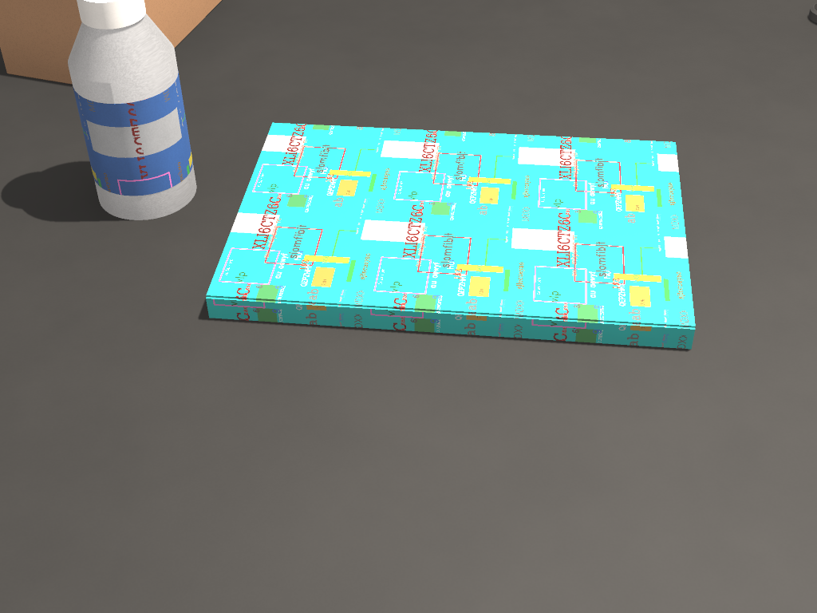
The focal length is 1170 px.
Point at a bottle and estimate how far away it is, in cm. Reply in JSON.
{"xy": [131, 111], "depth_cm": 54.9}
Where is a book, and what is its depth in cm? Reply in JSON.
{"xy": [462, 236], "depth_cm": 55.4}
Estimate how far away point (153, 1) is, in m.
0.69
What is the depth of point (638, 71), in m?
0.70
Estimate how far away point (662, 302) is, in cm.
51.5
